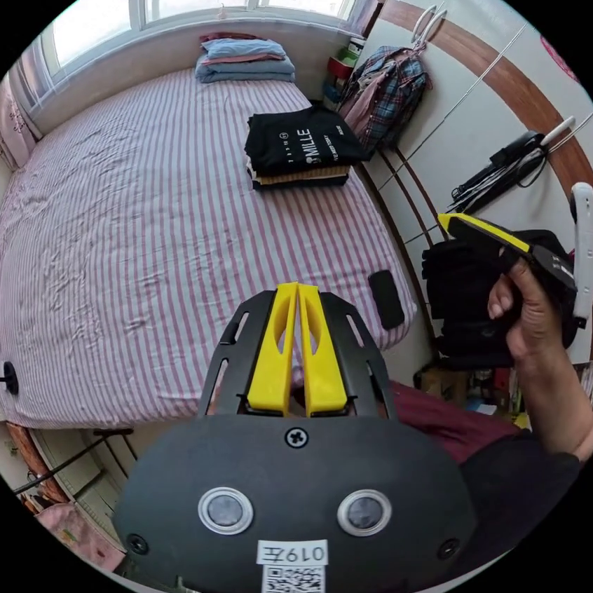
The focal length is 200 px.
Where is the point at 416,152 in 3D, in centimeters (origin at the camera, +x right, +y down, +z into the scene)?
(79.8, -92.5, 93.9)

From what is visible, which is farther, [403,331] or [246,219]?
[403,331]

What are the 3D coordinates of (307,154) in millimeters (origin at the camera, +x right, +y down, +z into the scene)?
(38, -452, 532)

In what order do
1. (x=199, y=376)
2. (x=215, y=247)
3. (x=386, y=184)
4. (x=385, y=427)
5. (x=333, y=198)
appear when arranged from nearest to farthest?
(x=385, y=427) < (x=199, y=376) < (x=215, y=247) < (x=333, y=198) < (x=386, y=184)

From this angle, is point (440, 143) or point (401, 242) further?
point (401, 242)

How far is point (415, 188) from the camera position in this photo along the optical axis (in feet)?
3.595

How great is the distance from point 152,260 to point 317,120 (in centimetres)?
77.5

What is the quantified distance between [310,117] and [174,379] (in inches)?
39.98

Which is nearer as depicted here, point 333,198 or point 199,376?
point 199,376

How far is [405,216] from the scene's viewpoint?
1290 millimetres

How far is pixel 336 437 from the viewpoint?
1.94 inches

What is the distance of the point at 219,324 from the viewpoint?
0.564 metres

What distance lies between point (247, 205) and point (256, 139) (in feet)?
0.773

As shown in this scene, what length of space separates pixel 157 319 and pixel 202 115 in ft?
3.192

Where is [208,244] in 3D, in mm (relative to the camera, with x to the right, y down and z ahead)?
(-285, -167, 586)

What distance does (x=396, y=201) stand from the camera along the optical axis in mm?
1319

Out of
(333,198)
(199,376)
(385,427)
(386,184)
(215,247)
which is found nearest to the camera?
(385,427)

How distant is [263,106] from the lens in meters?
0.714

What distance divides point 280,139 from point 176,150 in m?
0.473

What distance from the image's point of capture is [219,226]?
601 millimetres

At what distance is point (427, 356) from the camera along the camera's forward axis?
1424 millimetres

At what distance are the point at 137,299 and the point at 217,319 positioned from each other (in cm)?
28.1

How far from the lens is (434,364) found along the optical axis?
1.377 meters
